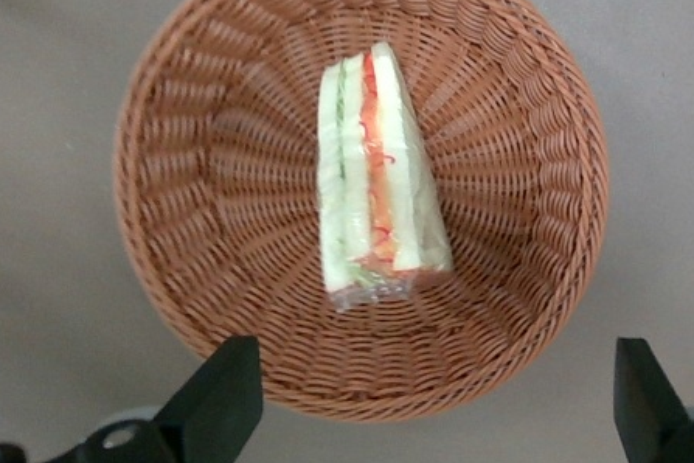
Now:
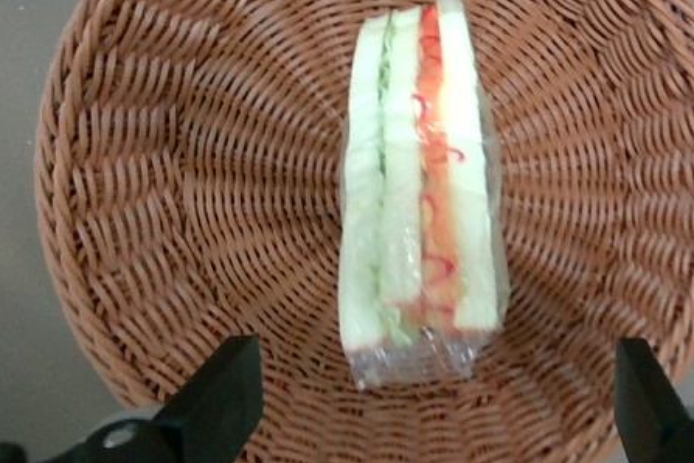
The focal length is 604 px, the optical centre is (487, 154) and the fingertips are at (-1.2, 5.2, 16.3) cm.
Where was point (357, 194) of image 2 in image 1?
[327, 194]
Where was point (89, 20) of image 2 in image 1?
[136, 101]
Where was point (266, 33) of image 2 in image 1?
[258, 86]
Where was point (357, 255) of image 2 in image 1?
[329, 234]
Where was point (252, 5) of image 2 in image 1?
[245, 67]
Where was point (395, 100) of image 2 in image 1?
[347, 127]
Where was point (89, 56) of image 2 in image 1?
[140, 125]
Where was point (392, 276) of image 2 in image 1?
[350, 243]
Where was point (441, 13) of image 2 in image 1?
[375, 58]
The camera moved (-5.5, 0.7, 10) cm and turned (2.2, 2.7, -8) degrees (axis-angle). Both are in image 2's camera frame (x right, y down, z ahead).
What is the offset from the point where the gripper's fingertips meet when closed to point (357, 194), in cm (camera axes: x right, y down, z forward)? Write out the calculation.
In image 1: (327, 194)
Lens distortion: small
Corrected for the turn = (327, 194) rotated by (-2.2, -2.7, 8) degrees = (290, 193)
Shift in x = 290 - 357 = -67 px
Pixels from centre = 290 - 487 = -197 px
Depth = (focal length * move right - pixels from centre * move ahead) / shift = (604 * (-5.5) - (-197) * 10) / (-67) = (-3322 - (-1970)) / (-67) = -1352 / (-67) = 20.2 cm
Right of the camera = (x - centre x) * depth / focal length = (357 - 487) * 20.2 / 604 = -4.3 cm
Down from the camera = (y - centre y) * depth / focal length = (194 - 154) * 20.2 / 604 = 1.3 cm
From the fingertips = (right, down, depth) - fingertips = (-4.3, 1.3, 20.2) - (-1.2, 5.2, 16.3) = (-3.1, -3.9, 3.9) cm
Between the fingers? no
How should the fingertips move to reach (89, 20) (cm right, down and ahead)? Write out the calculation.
In image 1: (136, 101)
Lens distortion: small
Corrected for the turn = (136, 101) rotated by (-2.2, -2.7, 8) degrees = (108, 72)
Shift in y = 72 - 20 = 52 px
Pixels from centre = 72 - 154 = -82 px
Depth = (focal length * move down - pixels from centre * move ahead) / shift = (604 * 0.7 - (-82) * 10) / 52 = (422.8 - (-820)) / 52 = 1242.8 / 52 = 23.9 cm
Right of the camera = (x - centre x) * depth / focal length = (89 - 487) * 23.9 / 604 = -15.7 cm
Down from the camera = (y - centre y) * depth / focal length = (20 - 154) * 23.9 / 604 = -5.3 cm
From the fingertips = (right, down, depth) - fingertips = (-15.7, -5.3, 23.9) - (-1.2, 5.2, 16.3) = (-14.5, -10.5, 7.6) cm
Between the fingers? no
